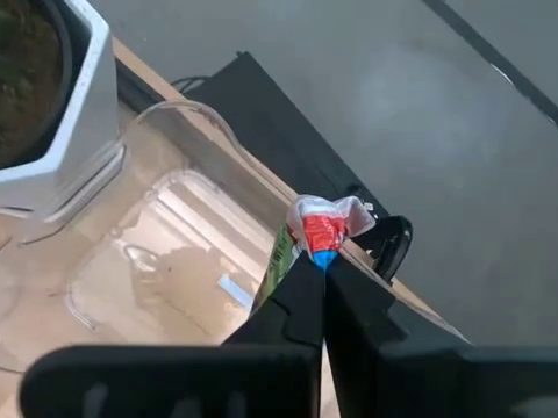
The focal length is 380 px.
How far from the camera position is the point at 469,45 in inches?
59.63

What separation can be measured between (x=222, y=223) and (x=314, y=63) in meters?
1.153

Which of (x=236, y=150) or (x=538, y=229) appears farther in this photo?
(x=538, y=229)

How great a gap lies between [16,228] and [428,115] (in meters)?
1.419

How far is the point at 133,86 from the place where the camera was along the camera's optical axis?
0.284 m

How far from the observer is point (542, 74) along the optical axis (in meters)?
1.594

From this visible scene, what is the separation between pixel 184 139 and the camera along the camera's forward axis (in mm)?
302

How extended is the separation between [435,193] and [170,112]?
126.2cm

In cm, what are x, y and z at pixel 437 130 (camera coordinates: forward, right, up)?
(141.4, 59.7, 29.6)

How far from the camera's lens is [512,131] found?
59.14 inches

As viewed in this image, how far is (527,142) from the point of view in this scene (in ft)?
4.961

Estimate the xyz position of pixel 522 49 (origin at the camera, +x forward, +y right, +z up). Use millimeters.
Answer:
(1585, 1033, 678)

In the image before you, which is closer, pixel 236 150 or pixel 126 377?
pixel 126 377

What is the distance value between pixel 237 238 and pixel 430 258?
1.184 metres

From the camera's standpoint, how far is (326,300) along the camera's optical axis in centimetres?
8.6

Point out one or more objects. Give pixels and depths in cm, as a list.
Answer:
- silvery-green bar [279,261]: 12.2 cm

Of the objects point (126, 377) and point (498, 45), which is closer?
point (126, 377)

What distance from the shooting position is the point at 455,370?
1.57 inches
